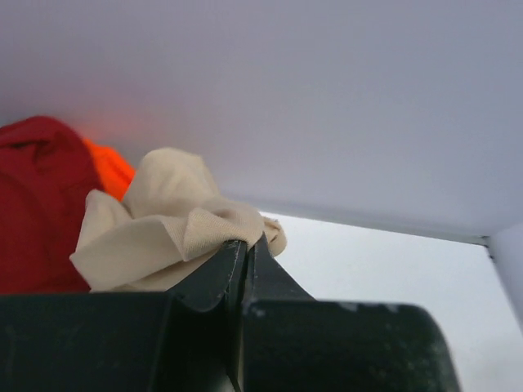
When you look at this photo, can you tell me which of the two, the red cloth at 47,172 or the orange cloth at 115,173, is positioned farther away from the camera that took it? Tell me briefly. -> The orange cloth is further away.
